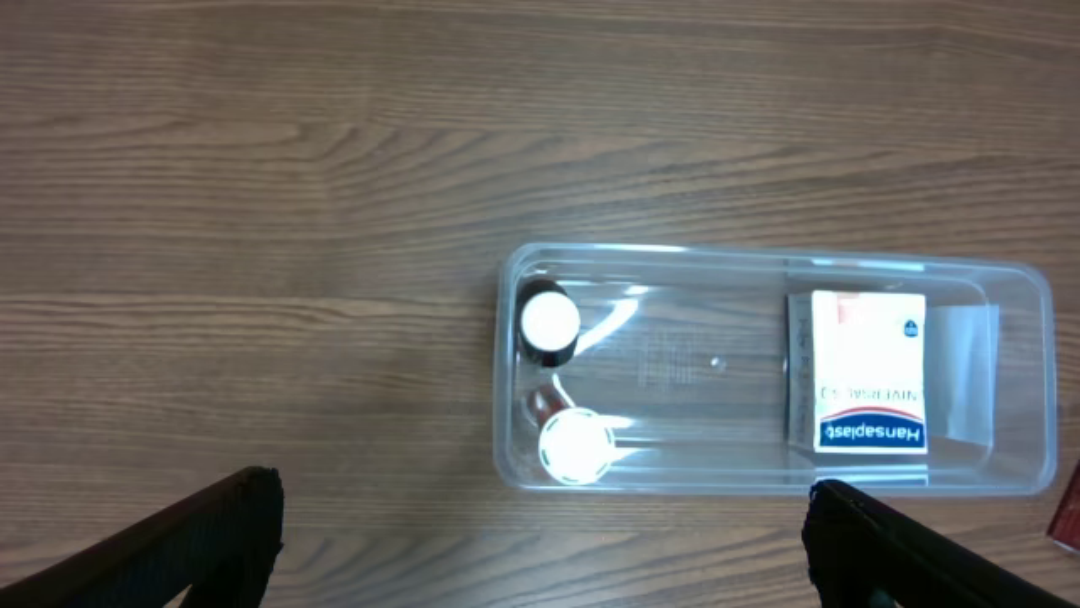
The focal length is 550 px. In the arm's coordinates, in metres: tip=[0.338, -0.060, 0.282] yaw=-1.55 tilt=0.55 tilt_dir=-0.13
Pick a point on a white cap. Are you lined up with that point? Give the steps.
White cap: at (576, 433)
Going straight down, the gripper lands at: (501, 389)
Offset right in the picture ≈ 0.030 m
Offset up in the picture ≈ -0.010 m
Picture right, in the arm's axes = (cos(yaw), sin(yaw)) = (cos(-1.55), sin(-1.55)) = (0.021, -1.000)
Picture up, in the arm's axes = (-sin(yaw), cos(yaw)) = (1.000, 0.021)
Move = offset right × picture right + offset up × picture up = 0.030 × (0.021, -1.000) + (-0.010) × (1.000, 0.021) = (-0.009, -0.030) m
New position = tip + move = (0.338, -0.060) + (-0.009, -0.030) = (0.329, -0.090) m
Distance to move = √((-0.009)² + (-0.030)²) = 0.031 m
Lined up (within 0.02 m)? 0.031 ≥ 0.02, so no
